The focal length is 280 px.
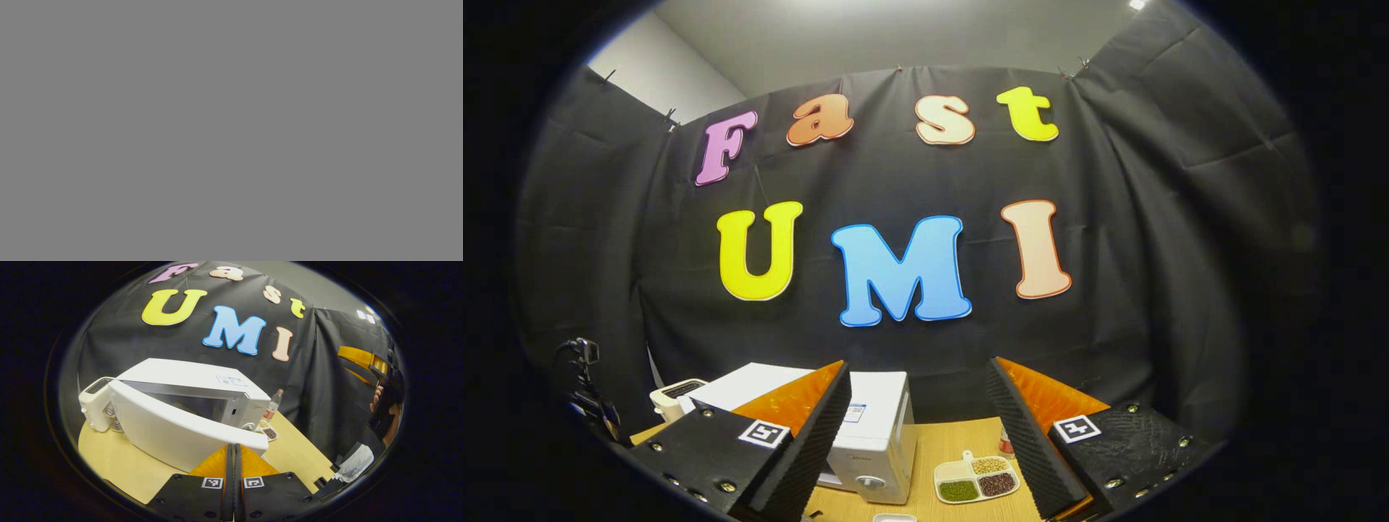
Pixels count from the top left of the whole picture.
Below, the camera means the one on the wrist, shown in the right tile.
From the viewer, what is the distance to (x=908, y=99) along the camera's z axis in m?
0.724

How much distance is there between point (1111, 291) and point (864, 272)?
70.0 cm

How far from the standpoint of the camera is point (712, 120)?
68.4 cm

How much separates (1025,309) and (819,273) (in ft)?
1.802

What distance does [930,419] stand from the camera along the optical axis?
61.7 centimetres

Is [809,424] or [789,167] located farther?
[789,167]

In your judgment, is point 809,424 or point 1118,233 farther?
point 1118,233

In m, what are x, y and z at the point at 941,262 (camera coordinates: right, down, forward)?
(0.042, 0.006, 0.678)

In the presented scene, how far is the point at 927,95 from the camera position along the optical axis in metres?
0.726

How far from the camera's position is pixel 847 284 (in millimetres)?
668

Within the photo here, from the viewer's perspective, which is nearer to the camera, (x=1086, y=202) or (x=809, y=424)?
(x=809, y=424)

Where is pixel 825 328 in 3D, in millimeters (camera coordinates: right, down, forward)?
(-261, 206, 656)

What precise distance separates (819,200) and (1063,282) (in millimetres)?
719

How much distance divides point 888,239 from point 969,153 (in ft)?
1.183

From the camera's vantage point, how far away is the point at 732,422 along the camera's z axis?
0.198ft

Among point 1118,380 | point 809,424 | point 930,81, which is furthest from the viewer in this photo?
point 930,81

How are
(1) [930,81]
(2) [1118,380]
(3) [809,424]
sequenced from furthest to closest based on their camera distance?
(1) [930,81]
(2) [1118,380]
(3) [809,424]

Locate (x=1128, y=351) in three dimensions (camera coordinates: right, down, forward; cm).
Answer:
(62.7, 32.1, 61.0)

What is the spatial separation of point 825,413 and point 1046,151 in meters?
0.878

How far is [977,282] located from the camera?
67.6cm

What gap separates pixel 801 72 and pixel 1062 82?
1.921m

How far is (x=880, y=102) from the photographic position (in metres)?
0.720

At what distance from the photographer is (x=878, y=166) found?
2.285ft
